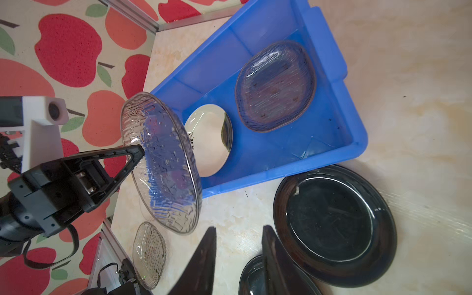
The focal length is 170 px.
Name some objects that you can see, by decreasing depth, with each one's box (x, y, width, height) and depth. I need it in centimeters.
1. white oval plate: [185, 104, 48, 73], 38.3 cm
2. black plate: [238, 255, 84, 40], 28.7 cm
3. blue plastic bin: [151, 0, 217, 198], 25.1 cm
4. black plate: [273, 165, 124, 122], 23.7 cm

